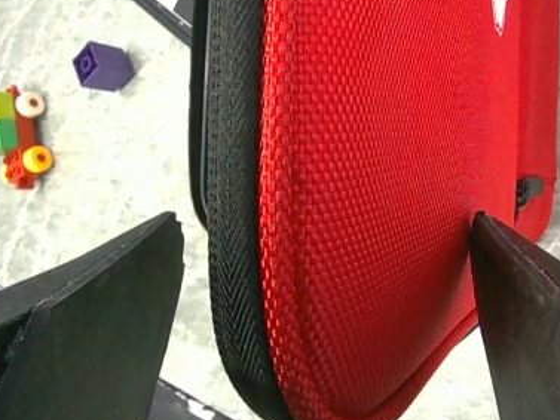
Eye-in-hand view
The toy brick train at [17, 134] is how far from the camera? 66.5 cm
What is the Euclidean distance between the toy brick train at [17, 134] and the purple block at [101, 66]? 17.0 cm
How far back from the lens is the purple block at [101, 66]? 55.6 cm
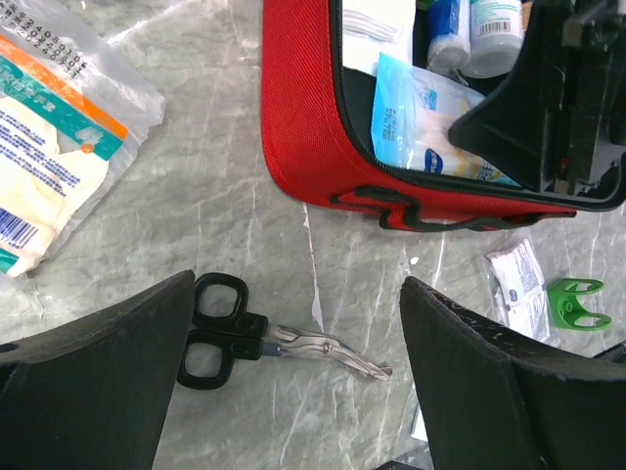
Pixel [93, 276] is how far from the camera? 18.7 cm
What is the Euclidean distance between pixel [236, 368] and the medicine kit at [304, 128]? 13.7 cm
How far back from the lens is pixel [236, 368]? 21.7 cm
